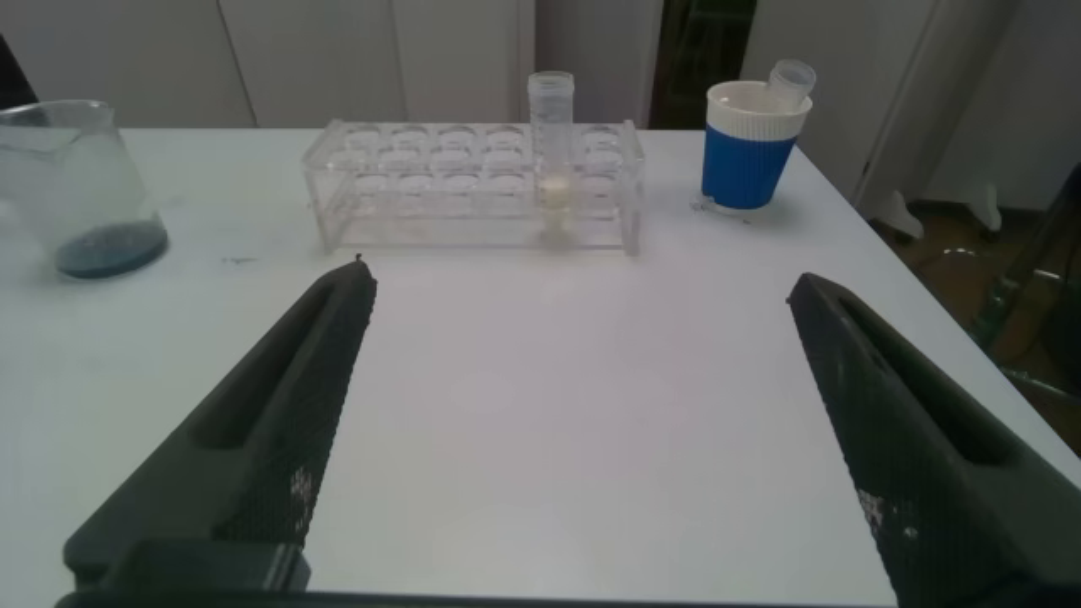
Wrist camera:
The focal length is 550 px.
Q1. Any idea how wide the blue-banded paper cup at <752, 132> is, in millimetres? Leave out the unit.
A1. 65

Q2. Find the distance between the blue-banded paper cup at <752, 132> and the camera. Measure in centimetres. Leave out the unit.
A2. 40.6

